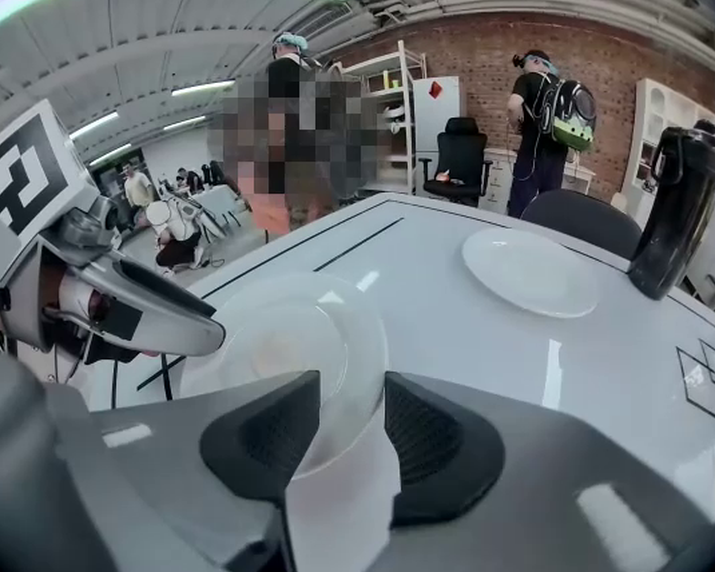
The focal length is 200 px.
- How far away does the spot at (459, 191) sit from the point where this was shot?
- 1496 mm from the camera.
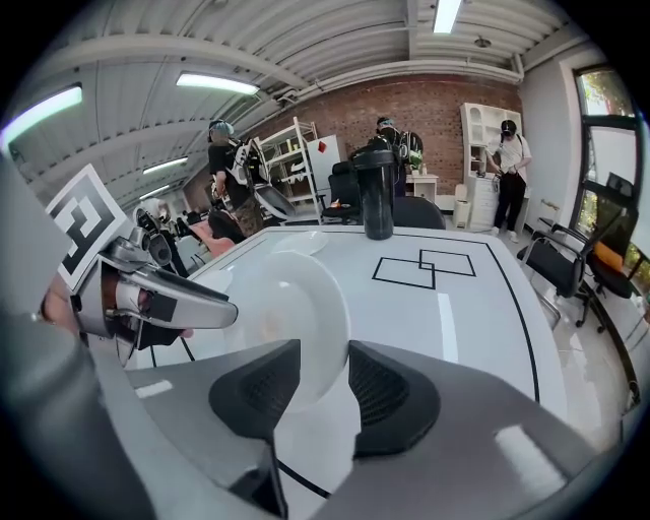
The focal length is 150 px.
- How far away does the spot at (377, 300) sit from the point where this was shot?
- 201 mm from the camera.
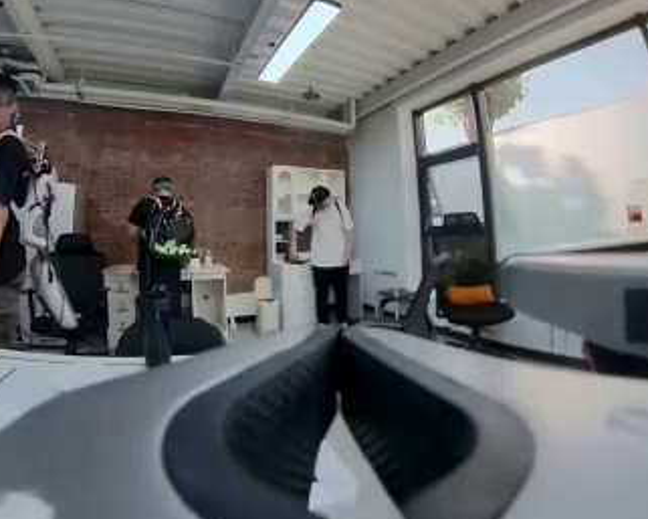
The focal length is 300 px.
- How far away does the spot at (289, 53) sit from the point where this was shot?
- 2010 mm from the camera.
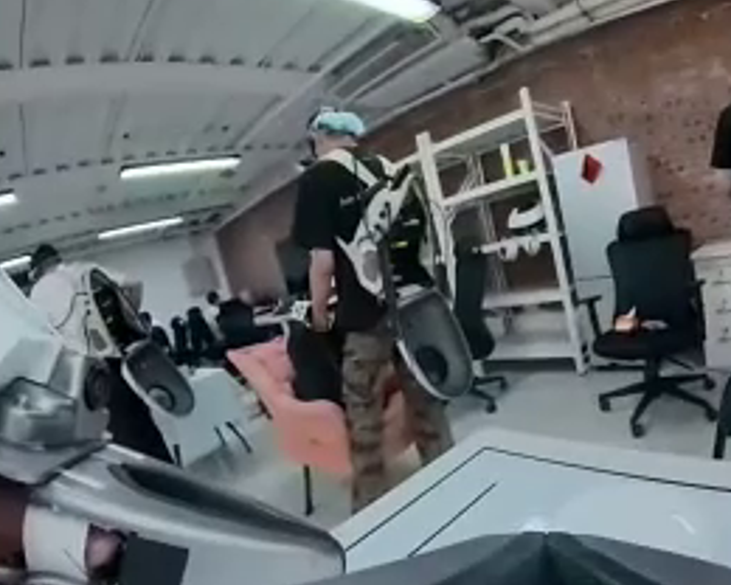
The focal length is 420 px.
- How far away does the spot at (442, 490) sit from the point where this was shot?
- 505 mm from the camera.
